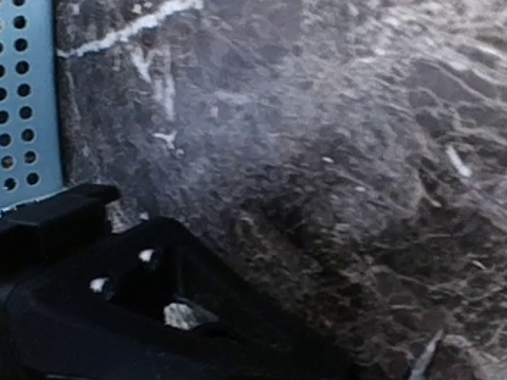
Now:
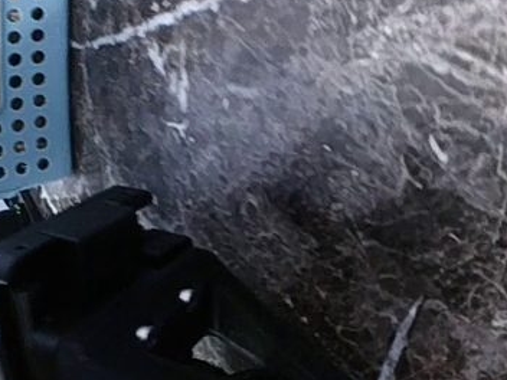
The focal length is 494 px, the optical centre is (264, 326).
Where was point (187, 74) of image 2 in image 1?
[173, 80]
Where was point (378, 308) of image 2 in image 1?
[391, 342]
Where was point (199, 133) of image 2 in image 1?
[188, 144]
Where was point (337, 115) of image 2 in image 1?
[339, 123]
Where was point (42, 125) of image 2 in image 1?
[30, 139]
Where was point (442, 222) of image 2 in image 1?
[465, 247]
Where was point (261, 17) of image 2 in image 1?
[249, 14]
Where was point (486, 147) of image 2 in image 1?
out of view
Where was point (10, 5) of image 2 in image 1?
out of view
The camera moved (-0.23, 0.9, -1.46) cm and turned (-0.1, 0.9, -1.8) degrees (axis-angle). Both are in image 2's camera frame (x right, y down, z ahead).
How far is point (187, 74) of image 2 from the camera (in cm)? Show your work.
Match in image 1: (173, 80)
Lens distortion: too large to triangulate
Depth ≈ 16.9 cm
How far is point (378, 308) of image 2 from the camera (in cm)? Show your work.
Match in image 1: (391, 342)
Lens distortion: small
Without the rotation = (391, 342) rotated by (0.1, -0.9, 1.8) degrees = (382, 345)
Shift in y = 345 − 308 = 37 px
Pixels from centre = 345 − 326 = 19 px
Depth = (focal length × move down − pixels from centre × move ahead) / shift = (494 × 0.9 − 19 × (-1.46)) / 37 = (444.6 − (-27.74)) / 37 = 472.34 / 37 = 12.8 cm
